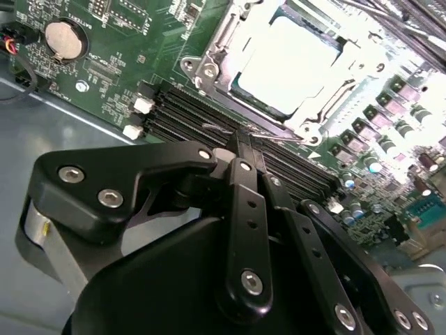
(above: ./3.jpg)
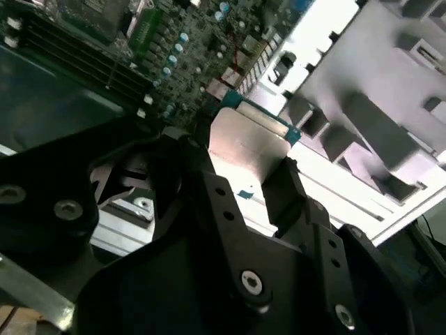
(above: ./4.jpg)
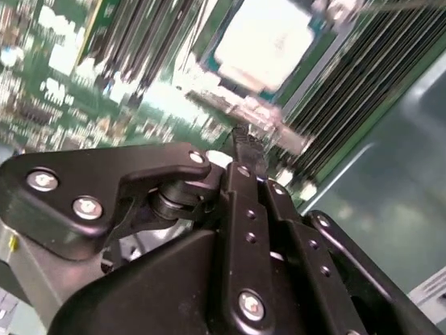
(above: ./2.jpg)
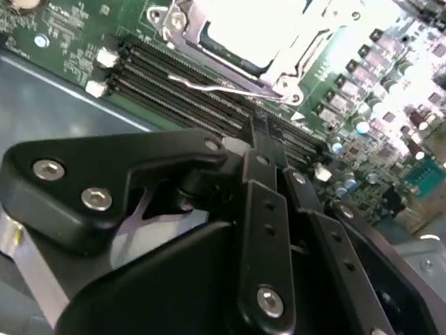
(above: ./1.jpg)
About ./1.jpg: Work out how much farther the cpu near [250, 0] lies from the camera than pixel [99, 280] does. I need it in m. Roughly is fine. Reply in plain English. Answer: Depth-wise, the cpu near [250, 0] exceeds pixel [99, 280] by 0.11 meters.
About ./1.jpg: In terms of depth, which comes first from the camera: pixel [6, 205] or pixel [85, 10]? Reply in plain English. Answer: Comparing pixel [6, 205] and pixel [85, 10], the smaller distance from the camera belongs to pixel [6, 205].
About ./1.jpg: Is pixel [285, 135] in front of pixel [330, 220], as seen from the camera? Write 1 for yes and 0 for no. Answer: 0
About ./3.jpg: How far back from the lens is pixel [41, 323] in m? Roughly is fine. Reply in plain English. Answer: The camera is separated from pixel [41, 323] by 0.10 meters.
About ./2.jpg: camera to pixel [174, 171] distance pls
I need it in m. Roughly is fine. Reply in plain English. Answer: From the lens, pixel [174, 171] is about 0.10 meters away.
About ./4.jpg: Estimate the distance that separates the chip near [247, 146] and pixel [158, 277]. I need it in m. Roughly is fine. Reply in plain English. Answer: A straight line from the chip near [247, 146] to pixel [158, 277] would be 0.09 meters long.
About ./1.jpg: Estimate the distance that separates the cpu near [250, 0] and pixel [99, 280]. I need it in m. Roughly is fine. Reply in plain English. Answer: The Euclidean distance from the cpu near [250, 0] to pixel [99, 280] measures 0.16 meters.
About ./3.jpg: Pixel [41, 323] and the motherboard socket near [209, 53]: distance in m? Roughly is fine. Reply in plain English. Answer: The distance from pixel [41, 323] to the motherboard socket near [209, 53] is 0.14 meters.
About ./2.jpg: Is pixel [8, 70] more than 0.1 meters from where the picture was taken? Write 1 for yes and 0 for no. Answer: 1
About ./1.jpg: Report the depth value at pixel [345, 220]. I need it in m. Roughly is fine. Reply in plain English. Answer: Along the camera's viewing axis, pixel [345, 220] is 0.11 meters out.
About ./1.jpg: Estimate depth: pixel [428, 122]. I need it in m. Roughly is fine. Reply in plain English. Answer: Pixel [428, 122] has a depth from the camera of 0.21 meters.
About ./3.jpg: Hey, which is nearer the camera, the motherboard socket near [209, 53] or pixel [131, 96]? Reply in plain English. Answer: In the depth comparison of the motherboard socket near [209, 53] and pixel [131, 96], the closer one is the motherboard socket near [209, 53].
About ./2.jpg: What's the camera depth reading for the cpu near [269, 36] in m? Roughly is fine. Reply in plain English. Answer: The cpu near [269, 36] lies at roughly 0.17 meters from the camera.
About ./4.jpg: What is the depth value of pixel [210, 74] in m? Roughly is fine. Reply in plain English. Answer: Pixel [210, 74] appears at a camera distance of 0.31 meters.
